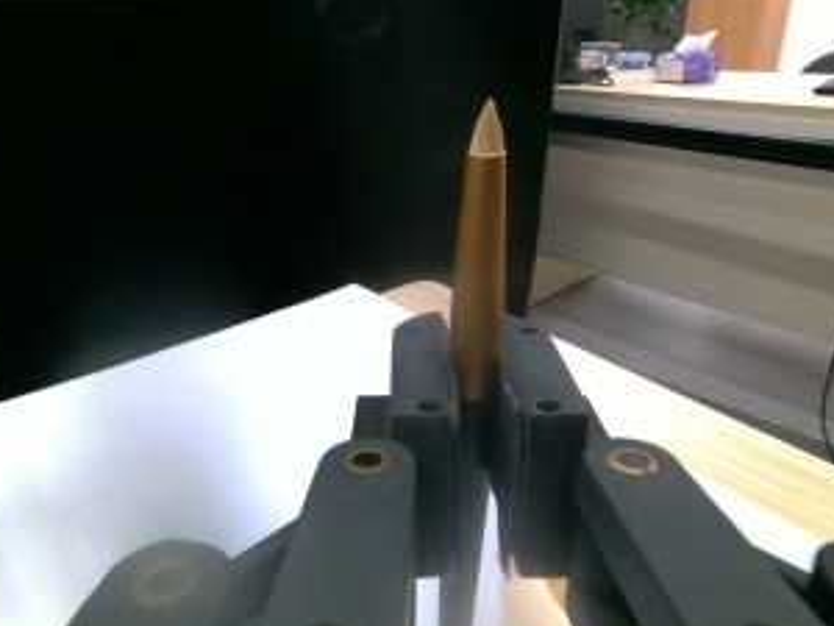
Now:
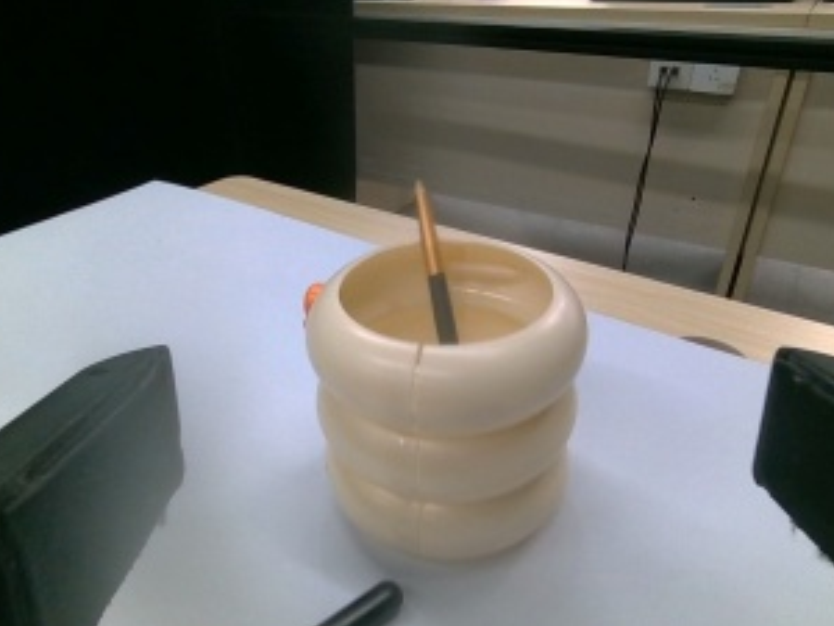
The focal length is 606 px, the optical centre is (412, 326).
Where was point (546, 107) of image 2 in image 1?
[749, 204]
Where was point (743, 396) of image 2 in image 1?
out of view
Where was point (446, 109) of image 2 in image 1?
[635, 197]
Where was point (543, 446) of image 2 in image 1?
out of view
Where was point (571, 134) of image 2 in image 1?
[776, 235]
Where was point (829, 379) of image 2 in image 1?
on the gripper
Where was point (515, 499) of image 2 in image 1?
out of view
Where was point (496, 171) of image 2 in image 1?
[684, 263]
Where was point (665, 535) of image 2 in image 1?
out of view
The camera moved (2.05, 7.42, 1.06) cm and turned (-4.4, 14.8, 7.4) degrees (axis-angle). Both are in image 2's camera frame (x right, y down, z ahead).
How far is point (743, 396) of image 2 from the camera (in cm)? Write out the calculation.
Match in image 1: out of view, so can't triangulate
Depth by eye ≈ 31.3 cm
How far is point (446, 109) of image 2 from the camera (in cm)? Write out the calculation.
Match in image 1: (635, 197)
Lens distortion: small
Corrected for the turn = (635, 197) rotated by (4.4, -14.8, -7.4) degrees = (452, 139)
Shift in y = 139 − 109 = 30 px
Pixels from centre = 139 − 326 = -187 px
Depth = (focal length × move down − pixels from centre × move ahead) ÷ shift = (606 × 7.42 − (-187) × 1.06) ÷ 30 = (4496.52 − (-198.22)) ÷ 30 = 4694.74 ÷ 30 = 156.5 cm
